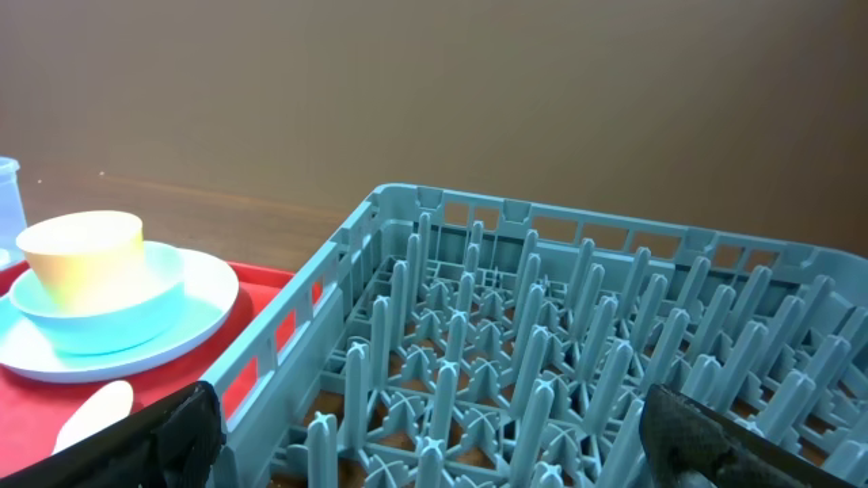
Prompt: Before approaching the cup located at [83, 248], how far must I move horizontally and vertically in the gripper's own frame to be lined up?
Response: left 25.3 cm, down 6.4 cm

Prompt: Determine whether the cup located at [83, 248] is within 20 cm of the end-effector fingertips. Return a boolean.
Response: false

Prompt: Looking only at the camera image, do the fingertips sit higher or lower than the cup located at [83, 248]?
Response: lower

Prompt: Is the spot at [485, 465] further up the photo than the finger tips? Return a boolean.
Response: false

